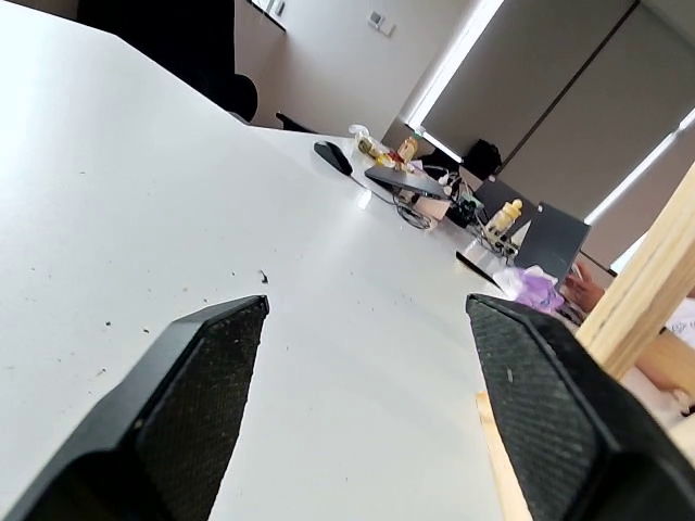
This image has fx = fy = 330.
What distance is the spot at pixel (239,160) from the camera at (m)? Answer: Around 0.412 meters.
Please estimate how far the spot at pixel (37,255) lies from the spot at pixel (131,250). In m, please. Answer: Approximately 0.043 meters.
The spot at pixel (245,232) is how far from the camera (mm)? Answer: The spot at pixel (245,232) sits about 287 millimeters away.
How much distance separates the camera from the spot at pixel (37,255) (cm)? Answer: The depth is 16.0 centimeters.
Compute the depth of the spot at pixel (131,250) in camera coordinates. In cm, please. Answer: Its depth is about 19.7 centimeters.
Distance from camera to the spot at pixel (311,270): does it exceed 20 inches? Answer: Nope.
